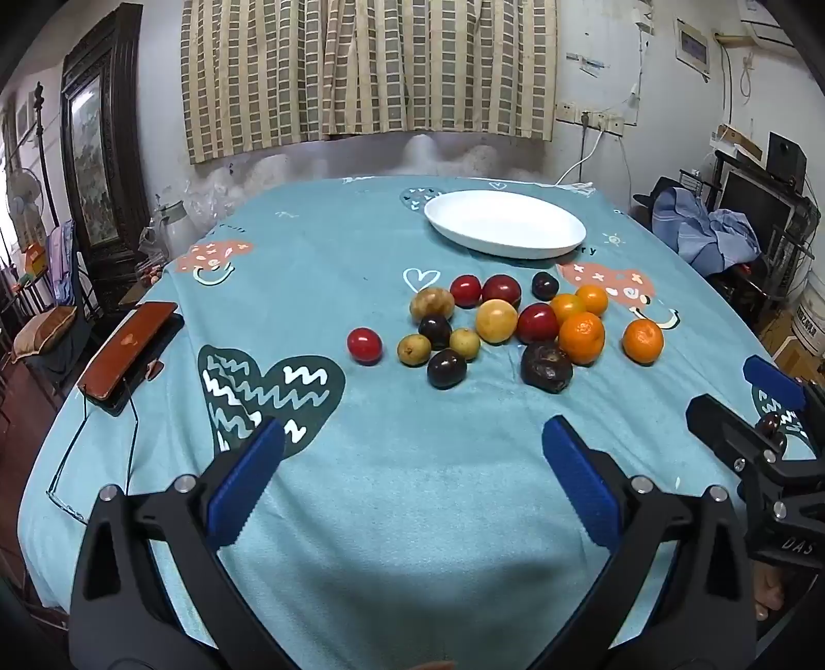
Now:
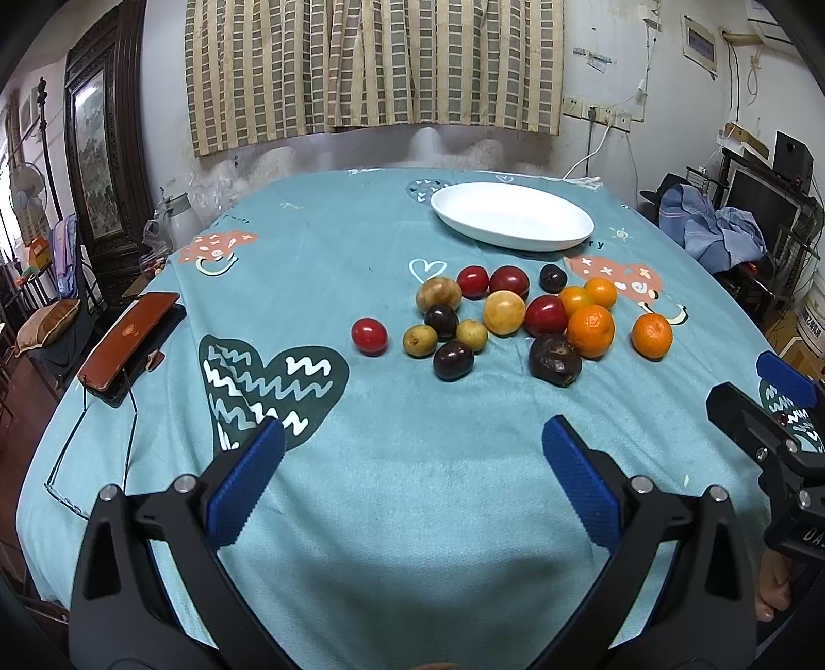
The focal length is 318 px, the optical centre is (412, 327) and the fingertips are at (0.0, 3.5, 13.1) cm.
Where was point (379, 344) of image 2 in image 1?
[374, 353]
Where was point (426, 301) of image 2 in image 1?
[420, 311]
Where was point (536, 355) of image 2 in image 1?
[528, 363]
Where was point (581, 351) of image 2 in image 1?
[572, 358]
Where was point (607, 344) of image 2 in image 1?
[598, 350]
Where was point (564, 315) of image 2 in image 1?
[555, 323]
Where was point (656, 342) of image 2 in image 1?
[647, 347]
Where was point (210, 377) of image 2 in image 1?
[209, 386]
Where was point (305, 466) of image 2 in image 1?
[304, 472]
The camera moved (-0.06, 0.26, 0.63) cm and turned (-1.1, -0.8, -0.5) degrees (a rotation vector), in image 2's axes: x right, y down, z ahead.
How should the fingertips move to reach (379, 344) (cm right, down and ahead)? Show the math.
In image 1: (374, 353)
Lens distortion: small
With the camera's turn undone = (374, 353) rotated by (1.1, 0.8, 0.5) degrees = (378, 347)
Shift in y = 347 − 344 = 3 px, too small to triangulate
Estimated depth ≈ 25.4 cm
Right of the camera = (x − centre x) × depth / focal length = (379 − 412) × 25.4 / 318 = -2.6 cm
Down from the camera = (y − centre y) × depth / focal length = (344 − 327) × 25.4 / 318 = 1.4 cm
Offset = (right, down, depth) − fingertips = (-2.6, 1.4, 25.4) − (0.0, 3.5, 13.1) = (-2.6, -2.1, 12.3) cm
Is that point where the fingertips would close? no
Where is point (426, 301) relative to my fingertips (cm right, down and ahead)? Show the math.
In image 1: (420, 311)
Lens distortion: small
With the camera's turn undone = (420, 311) rotated by (1.1, 0.8, 0.5) degrees = (425, 305)
Shift in y = 305 − 301 = 4 px, too small to triangulate
Estimated depth ≈ 28.0 cm
Right of the camera = (x − centre x) × depth / focal length = (426 − 412) × 28.0 / 318 = 1.2 cm
Down from the camera = (y − centre y) × depth / focal length = (301 − 327) × 28.0 / 318 = -2.3 cm
Offset = (right, down, depth) − fingertips = (1.2, -2.3, 28.0) − (0.0, 3.5, 13.1) = (1.2, -5.8, 14.9) cm
Is that point where the fingertips would close? no
